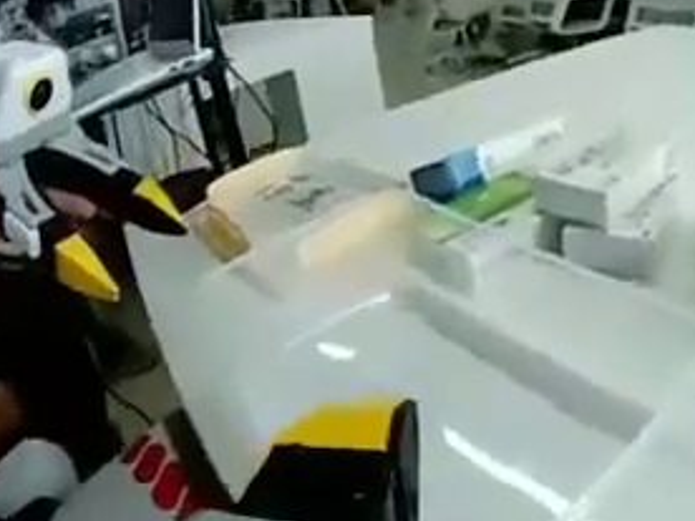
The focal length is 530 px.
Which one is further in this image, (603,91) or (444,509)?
(603,91)

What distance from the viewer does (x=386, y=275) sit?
39.0cm

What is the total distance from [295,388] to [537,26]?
11.120 feet

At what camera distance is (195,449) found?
0.44 m

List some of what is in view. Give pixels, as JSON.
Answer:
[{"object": "clear tray", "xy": [547, 343]}]

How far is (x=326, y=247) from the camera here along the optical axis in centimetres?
41.2

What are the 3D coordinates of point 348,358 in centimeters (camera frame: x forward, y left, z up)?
(32.6, 0.2, -5.9)

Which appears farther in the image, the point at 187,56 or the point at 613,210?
the point at 187,56

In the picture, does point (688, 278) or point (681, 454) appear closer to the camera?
point (681, 454)

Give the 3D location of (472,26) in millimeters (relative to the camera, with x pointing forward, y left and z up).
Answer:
(3703, -875, 1769)

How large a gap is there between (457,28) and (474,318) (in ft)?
13.05

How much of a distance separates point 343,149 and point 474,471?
1.577ft

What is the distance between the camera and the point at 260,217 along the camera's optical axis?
501 millimetres

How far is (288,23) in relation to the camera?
236.0 centimetres

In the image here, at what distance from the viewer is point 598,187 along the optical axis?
31.6cm

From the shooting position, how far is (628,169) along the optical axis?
323 millimetres

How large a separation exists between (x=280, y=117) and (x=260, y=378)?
6.685ft

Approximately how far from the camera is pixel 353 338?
34.1cm
